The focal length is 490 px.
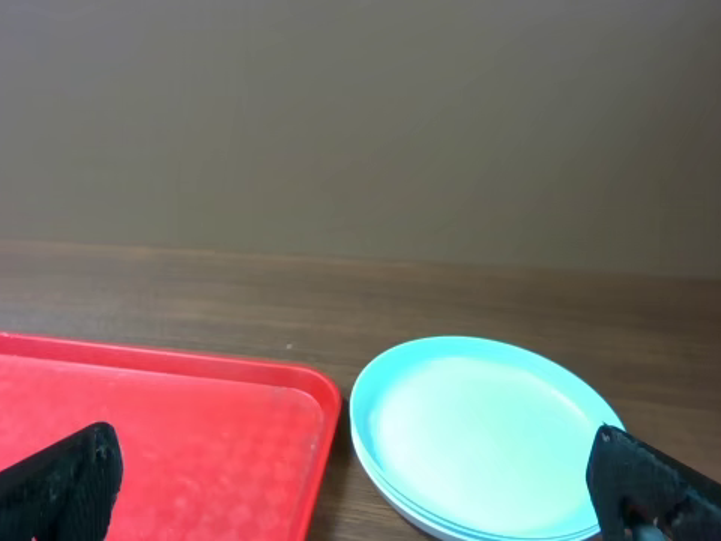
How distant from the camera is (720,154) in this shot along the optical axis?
21.02 inches

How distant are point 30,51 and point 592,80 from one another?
656 millimetres

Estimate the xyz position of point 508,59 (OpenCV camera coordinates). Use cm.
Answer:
(15.8, -22.6, 52.0)

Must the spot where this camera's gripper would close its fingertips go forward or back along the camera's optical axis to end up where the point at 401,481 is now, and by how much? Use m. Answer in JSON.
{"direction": "forward", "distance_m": 0.212}

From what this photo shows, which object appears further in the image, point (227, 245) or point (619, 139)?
point (227, 245)

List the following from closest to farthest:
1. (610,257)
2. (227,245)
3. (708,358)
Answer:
(708,358) → (610,257) → (227,245)

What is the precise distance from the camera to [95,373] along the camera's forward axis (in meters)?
0.409

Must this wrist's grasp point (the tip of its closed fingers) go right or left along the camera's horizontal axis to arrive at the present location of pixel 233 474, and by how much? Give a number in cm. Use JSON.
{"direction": "left", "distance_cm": 8.1}

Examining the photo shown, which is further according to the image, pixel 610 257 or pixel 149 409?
pixel 610 257

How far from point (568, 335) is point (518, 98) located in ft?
0.858

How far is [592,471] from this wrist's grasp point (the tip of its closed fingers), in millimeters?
47

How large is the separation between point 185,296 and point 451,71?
0.384 meters

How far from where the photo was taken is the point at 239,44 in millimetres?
548

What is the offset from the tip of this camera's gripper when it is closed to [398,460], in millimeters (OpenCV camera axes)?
(27, 91, 226)

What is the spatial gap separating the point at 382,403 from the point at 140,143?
0.469m

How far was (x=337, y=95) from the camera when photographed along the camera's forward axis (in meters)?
0.559

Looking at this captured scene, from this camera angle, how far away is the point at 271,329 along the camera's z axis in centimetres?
47.8

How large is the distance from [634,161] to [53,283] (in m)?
0.687

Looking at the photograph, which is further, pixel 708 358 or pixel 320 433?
pixel 708 358

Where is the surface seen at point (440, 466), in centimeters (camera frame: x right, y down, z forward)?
(5.3, 12.9, 32.0)

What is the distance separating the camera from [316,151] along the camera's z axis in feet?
1.934

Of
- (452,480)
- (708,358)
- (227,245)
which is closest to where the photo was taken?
(452,480)

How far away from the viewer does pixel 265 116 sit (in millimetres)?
579

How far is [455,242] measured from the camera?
2.024 feet

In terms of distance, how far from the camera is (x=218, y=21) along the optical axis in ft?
1.773

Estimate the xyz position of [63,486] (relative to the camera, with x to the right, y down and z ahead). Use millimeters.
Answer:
(-47, 34, 76)

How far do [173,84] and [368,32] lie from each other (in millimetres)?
242
